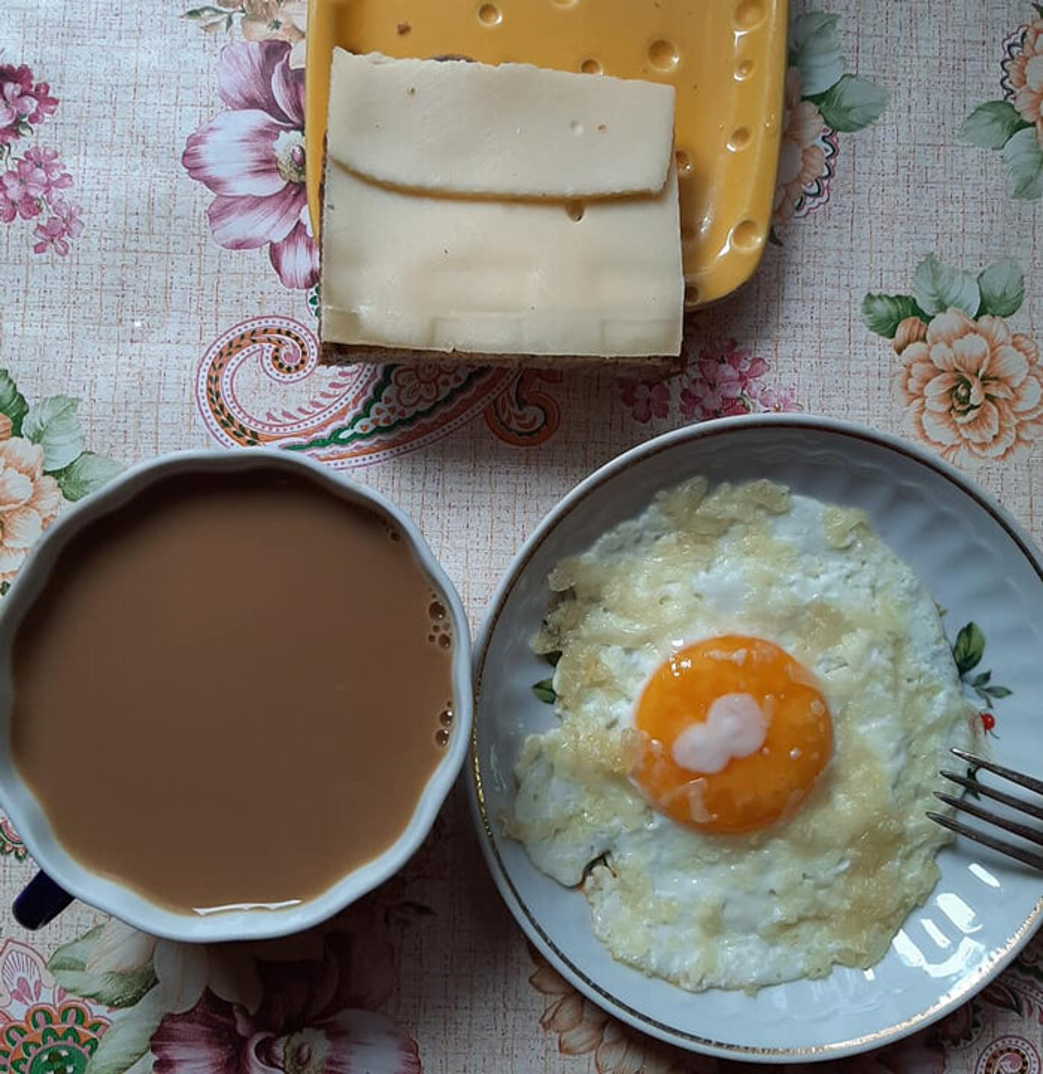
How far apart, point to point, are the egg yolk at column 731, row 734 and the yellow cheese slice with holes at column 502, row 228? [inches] 5.1 inches
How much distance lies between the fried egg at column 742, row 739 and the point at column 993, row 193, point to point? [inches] 6.1 inches
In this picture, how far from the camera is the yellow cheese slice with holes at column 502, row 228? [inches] 16.2 inches
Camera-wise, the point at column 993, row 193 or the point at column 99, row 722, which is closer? The point at column 99, row 722
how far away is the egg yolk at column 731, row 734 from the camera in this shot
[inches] 15.8 inches
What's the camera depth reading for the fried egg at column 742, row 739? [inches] 15.8 inches
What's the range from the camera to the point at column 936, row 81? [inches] 17.4 inches
